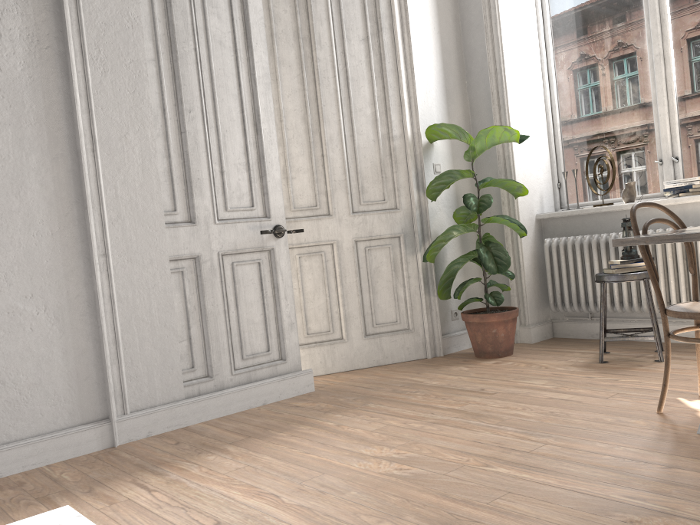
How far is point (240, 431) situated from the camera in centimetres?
336

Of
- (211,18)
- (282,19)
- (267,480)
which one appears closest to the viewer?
(267,480)

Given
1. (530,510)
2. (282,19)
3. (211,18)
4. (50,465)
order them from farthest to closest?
1. (282,19)
2. (211,18)
3. (50,465)
4. (530,510)

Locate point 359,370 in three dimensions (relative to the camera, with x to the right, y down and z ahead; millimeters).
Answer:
(68, 738, 4636)

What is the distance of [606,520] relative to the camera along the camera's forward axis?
1.96 meters

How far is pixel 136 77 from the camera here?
11.6 ft

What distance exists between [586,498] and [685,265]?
2.61 meters

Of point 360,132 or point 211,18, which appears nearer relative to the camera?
point 211,18

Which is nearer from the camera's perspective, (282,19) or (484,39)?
(282,19)

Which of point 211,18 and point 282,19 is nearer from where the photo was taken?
point 211,18

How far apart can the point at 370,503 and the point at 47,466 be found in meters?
1.69

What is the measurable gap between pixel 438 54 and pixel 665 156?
5.73 feet

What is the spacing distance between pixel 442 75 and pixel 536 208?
4.00ft

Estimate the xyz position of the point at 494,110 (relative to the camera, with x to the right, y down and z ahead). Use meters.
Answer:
(1.06, -1.12, 5.00)

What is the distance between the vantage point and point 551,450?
261cm

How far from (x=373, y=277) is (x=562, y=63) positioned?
2.21 m

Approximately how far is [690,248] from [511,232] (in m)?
1.97

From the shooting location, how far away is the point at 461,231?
15.2 feet

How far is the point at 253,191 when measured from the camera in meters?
3.99

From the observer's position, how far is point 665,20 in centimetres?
451

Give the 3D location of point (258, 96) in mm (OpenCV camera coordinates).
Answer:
(-539, -978, 4020)

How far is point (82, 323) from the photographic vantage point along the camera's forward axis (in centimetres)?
330

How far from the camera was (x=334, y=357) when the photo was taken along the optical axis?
4626mm
